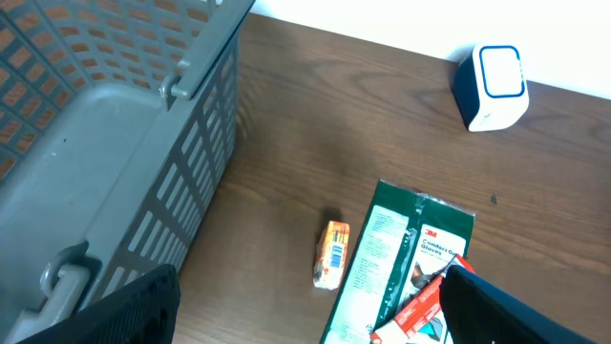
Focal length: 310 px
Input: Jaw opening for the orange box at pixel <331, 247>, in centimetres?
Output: Just about 3.5 centimetres.
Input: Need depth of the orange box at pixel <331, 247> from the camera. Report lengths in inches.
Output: Depth: 14.3 inches.
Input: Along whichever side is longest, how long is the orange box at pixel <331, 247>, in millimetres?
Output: Estimated 77 millimetres.
